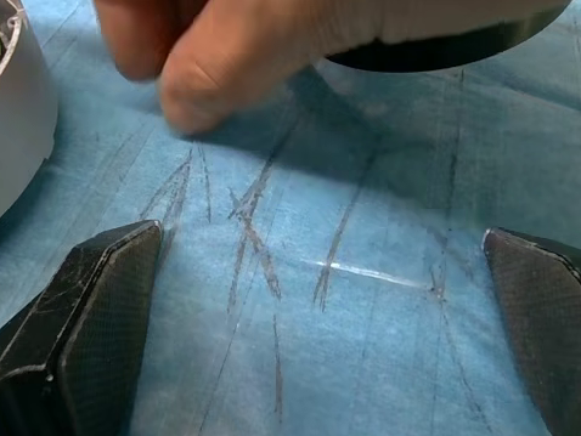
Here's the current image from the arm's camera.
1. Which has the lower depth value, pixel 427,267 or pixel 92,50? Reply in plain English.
Pixel 427,267 is nearer the lens.
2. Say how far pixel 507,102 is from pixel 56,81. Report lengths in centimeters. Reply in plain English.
Somewhere around 12.8 cm.
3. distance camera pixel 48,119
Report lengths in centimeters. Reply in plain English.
10.7 cm or so.
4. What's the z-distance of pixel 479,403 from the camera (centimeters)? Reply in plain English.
Looks like 9.3 cm.
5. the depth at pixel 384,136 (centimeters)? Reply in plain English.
That's 12.6 cm.
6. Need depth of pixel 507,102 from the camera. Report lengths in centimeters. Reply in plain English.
Maybe 13.6 cm.
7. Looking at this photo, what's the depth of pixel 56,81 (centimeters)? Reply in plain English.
Depth: 13.1 cm.
